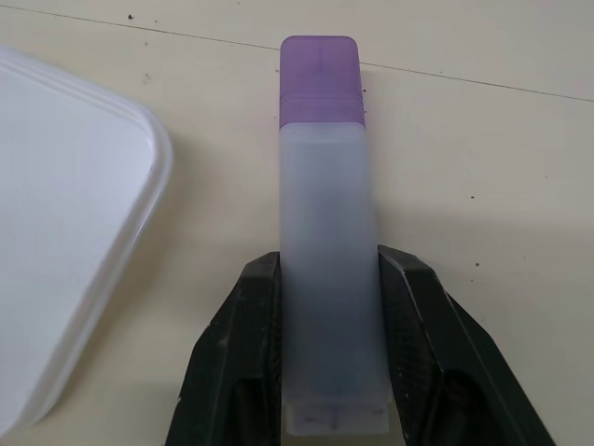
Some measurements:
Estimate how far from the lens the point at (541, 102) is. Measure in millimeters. 131 millimeters
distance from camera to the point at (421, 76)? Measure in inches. 5.1 inches
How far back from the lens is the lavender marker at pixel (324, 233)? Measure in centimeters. 8.9 centimeters
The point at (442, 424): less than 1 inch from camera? no
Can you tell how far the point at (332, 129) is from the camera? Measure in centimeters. 9.8 centimeters
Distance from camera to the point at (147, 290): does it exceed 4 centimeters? yes
